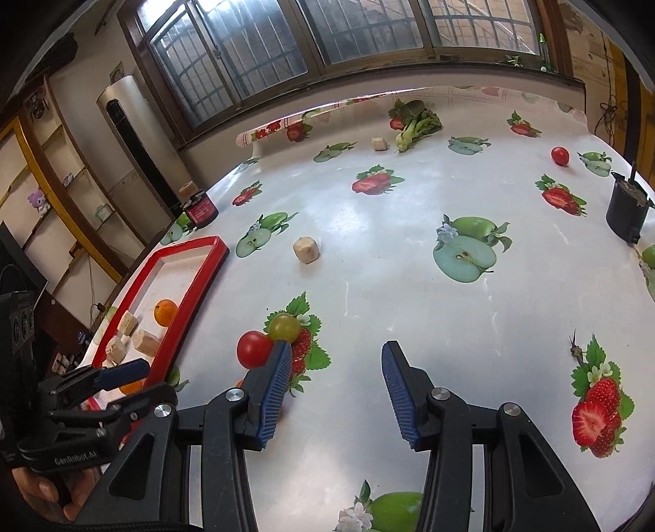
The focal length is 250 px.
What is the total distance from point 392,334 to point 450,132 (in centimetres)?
42.9

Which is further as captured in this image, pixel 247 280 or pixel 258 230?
pixel 258 230

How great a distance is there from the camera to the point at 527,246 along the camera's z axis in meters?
0.189

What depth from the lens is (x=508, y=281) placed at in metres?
0.176

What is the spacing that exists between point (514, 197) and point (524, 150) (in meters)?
0.170

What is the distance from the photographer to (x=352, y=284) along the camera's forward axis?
0.755 feet

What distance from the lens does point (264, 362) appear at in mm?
189

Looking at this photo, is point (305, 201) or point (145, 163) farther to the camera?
point (145, 163)

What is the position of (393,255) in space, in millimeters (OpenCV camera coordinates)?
(56, -25, 235)

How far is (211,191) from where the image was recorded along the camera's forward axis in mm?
530

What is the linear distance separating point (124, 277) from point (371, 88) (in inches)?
88.65

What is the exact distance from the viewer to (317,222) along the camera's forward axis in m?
0.313

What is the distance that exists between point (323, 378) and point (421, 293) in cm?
10.4

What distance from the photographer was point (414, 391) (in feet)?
0.260

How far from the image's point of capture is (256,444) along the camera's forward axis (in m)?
0.063

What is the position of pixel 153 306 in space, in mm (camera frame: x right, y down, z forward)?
(-286, 38, 325)

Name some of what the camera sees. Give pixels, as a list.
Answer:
- small tomato (559, 156)
- black pot (626, 210)

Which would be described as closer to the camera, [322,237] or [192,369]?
[192,369]
